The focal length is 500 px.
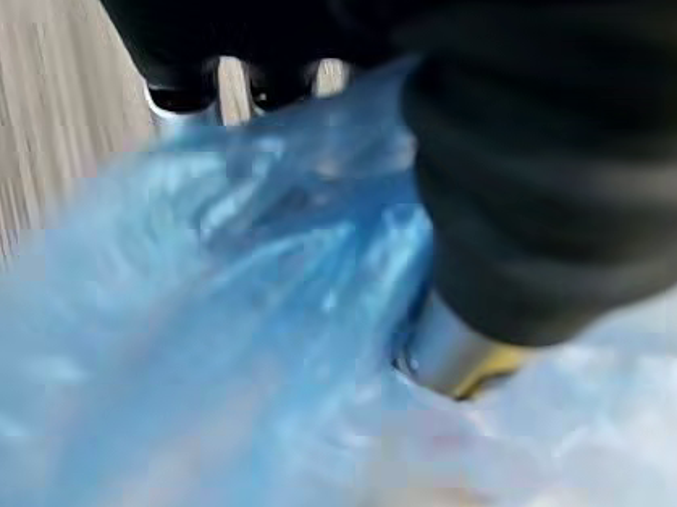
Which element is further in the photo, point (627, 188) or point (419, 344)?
point (419, 344)

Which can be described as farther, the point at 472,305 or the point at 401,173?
the point at 401,173

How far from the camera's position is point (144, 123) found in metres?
0.696

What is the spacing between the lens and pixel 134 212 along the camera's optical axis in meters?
0.171

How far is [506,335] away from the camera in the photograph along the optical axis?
0.091 metres

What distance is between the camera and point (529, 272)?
0.246 feet

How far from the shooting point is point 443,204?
76mm

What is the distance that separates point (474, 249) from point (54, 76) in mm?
696

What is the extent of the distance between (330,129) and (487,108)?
0.072 metres

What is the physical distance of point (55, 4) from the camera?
66.0 centimetres

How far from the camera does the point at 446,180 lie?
0.072 metres

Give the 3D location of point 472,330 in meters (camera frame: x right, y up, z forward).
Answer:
(0.026, -0.015, 0.096)

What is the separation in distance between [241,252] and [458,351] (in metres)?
0.062

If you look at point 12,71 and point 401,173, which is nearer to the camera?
point 401,173

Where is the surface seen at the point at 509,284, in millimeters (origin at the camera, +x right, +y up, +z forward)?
(27, -5, 79)

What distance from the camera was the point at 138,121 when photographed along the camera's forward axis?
0.689 m

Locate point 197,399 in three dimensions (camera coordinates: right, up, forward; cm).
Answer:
(-4.6, -4.8, 16.5)

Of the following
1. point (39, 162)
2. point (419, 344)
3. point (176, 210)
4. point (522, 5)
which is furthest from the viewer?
point (39, 162)

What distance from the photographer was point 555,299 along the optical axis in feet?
0.254

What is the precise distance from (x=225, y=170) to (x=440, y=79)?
0.084 m

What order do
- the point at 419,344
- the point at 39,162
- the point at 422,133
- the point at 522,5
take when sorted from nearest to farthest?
1. the point at 522,5
2. the point at 422,133
3. the point at 419,344
4. the point at 39,162

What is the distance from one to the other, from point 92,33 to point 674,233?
76.3 centimetres

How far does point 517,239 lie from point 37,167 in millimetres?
648
